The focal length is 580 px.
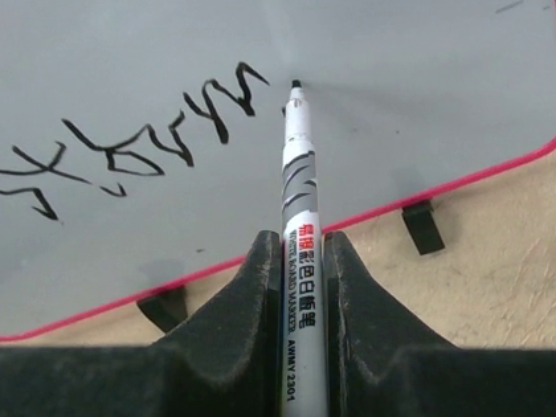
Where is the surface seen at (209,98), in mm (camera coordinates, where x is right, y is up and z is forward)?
(-23, 38, 196)

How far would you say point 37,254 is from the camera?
27.7cm

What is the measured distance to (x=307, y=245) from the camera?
0.131 m

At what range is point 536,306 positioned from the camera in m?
0.267

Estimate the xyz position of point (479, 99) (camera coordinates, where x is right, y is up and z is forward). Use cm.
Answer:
(7.5, 4.0, 20.8)

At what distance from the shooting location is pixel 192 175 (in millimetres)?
234

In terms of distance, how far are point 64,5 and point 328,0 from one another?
7.4cm

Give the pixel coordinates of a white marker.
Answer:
(298,163)

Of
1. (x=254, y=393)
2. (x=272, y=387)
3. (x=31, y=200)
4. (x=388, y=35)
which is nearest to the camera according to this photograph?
(x=254, y=393)

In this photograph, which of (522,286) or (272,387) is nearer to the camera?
(272,387)

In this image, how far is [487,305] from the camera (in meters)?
0.276

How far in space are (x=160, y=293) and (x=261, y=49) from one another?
0.187 metres

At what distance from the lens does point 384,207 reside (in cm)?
27.0

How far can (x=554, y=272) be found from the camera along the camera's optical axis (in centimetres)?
26.5

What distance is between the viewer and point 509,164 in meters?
0.248

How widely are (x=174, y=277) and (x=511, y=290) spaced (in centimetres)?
17.3

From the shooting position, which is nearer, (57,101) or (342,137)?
(57,101)

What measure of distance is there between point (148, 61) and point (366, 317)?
122mm
